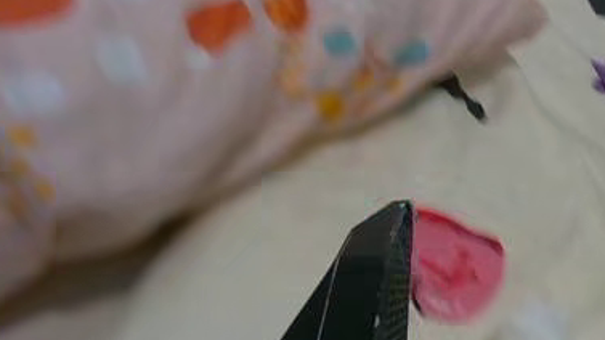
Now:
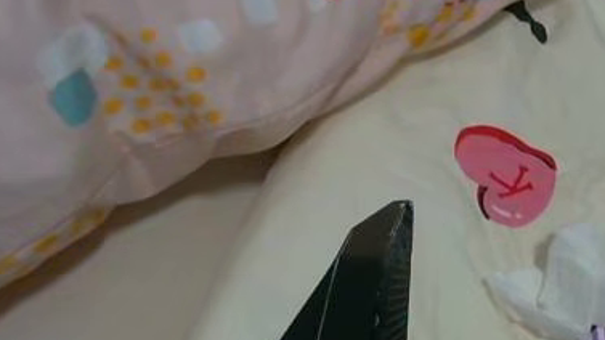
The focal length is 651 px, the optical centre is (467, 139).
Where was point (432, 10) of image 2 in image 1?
[345, 75]
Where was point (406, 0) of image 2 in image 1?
[312, 62]
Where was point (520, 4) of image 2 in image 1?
[454, 80]
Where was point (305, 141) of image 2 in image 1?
[191, 233]
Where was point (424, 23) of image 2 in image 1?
[336, 89]
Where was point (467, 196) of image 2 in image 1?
hidden
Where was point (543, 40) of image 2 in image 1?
[481, 119]
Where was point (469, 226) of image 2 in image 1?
hidden
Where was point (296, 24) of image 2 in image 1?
[169, 83]
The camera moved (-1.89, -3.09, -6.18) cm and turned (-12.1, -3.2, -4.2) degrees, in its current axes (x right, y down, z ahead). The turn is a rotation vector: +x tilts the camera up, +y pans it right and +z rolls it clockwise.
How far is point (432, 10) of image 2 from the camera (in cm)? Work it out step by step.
Same point in image 1: (345, 75)
Lens distortion: small
Without the rotation = (345, 75) rotated by (12.1, 3.2, 4.2) degrees = (388, -76)
Disparity in y = -76 - 10 = -86 px
Pixels from centre = -76 - 139 = -215 px
Depth = (focal length * move down - pixels from centre * move ahead) / disparity = (651 * (-3.09) - (-215) * (-6.18)) / (-86) = (-2011.59 - 1328.7) / (-86) = -3340.29 / (-86) = 38.8 cm
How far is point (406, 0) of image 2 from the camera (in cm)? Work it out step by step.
Same point in image 1: (312, 62)
Lens distortion: small
Without the rotation = (312, 62) rotated by (12.1, 3.2, 4.2) degrees = (355, -92)
Disparity in y = -92 - 0 = -92 px
Pixels from centre = -92 - 139 = -231 px
Depth = (focal length * move down - pixels from centre * move ahead) / disparity = (651 * (-3.09) - (-231) * (-6.18)) / (-92) = (-2011.59 - 1427.58) / (-92) = -3439.17 / (-92) = 37.4 cm
